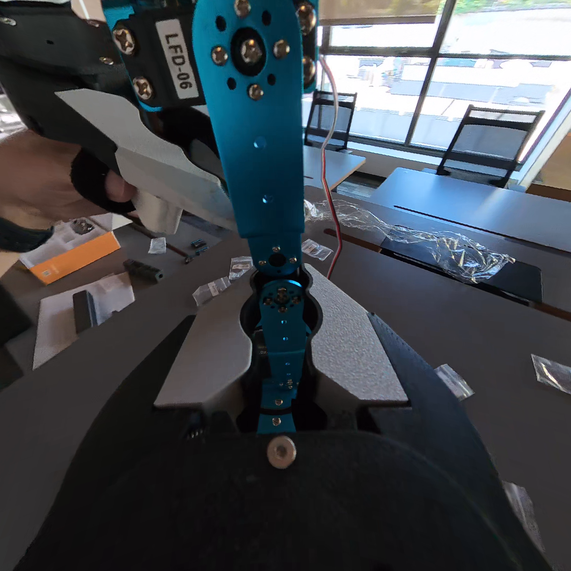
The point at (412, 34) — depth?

Its depth is about 238.4 cm.

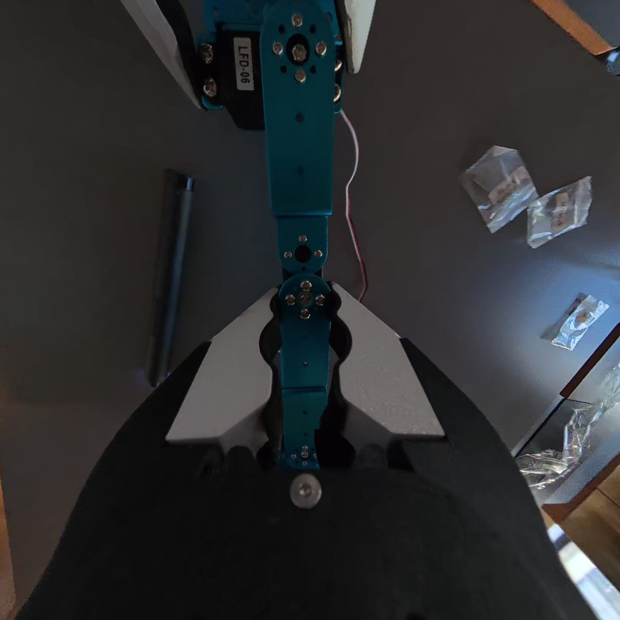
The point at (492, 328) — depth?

Its depth is about 26.9 cm.

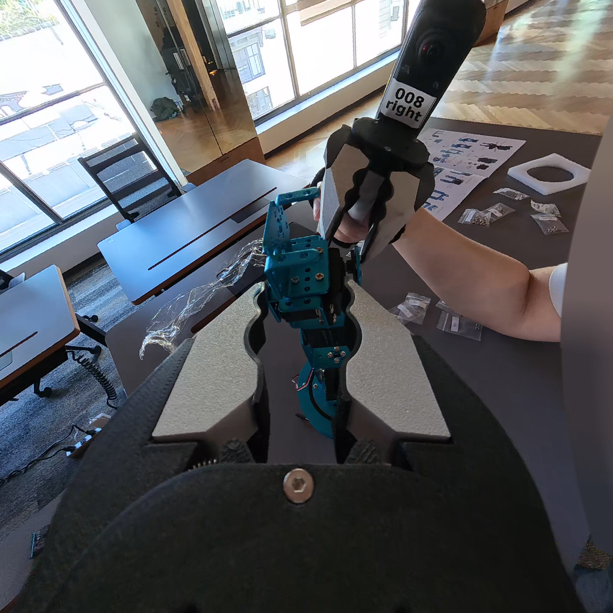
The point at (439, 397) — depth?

Its depth is about 7.1 cm.

